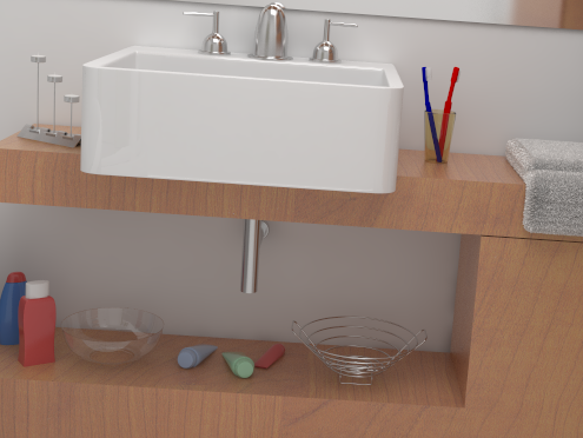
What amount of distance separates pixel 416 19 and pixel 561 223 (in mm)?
655

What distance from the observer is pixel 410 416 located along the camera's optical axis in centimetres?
245

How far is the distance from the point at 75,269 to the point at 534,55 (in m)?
1.31

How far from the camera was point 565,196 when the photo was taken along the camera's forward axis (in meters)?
2.26

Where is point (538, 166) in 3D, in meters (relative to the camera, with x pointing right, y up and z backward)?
(0.55, 0.12, -2.30)

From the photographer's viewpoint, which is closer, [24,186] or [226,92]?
[226,92]

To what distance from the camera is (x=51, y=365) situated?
2.56 m

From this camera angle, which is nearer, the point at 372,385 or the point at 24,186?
the point at 24,186

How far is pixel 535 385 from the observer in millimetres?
2413

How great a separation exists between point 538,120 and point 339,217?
64 centimetres

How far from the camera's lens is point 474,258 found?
7.97 ft

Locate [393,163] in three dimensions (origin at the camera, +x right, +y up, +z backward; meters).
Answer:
(0.21, 0.11, -2.13)

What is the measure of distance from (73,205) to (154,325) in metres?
0.46

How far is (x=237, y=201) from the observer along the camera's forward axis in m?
2.34

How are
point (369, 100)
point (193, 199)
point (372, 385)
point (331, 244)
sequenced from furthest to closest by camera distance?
point (331, 244), point (372, 385), point (193, 199), point (369, 100)

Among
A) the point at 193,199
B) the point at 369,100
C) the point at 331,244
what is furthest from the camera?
the point at 331,244

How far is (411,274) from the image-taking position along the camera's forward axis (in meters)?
2.74

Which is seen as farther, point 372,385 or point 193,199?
point 372,385

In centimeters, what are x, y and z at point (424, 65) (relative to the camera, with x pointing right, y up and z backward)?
(34, 39, -260)

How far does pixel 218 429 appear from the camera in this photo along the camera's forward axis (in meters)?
2.48

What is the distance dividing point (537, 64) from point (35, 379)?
143 cm

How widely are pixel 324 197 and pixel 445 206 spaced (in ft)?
0.89

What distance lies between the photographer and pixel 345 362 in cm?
245
